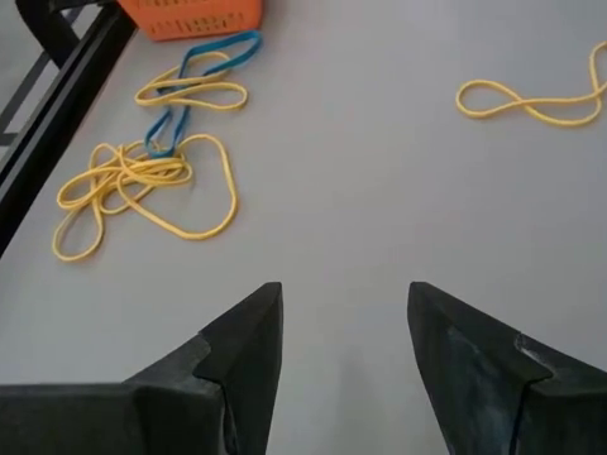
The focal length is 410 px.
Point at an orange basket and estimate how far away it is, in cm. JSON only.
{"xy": [172, 19], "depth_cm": 30.7}
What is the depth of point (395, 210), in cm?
21.6
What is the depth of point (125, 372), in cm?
19.1
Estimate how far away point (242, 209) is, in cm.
23.1
